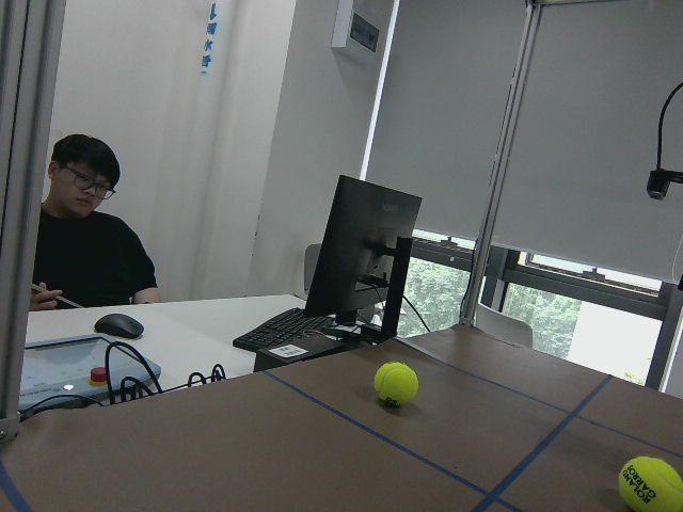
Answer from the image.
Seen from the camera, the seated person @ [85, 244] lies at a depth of 160 centimeters.
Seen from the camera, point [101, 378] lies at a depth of 81 centimeters.
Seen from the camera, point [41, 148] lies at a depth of 47 centimeters.
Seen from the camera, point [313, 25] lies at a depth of 241 centimeters.
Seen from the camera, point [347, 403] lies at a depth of 75 centimeters.
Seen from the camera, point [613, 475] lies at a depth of 69 centimeters.
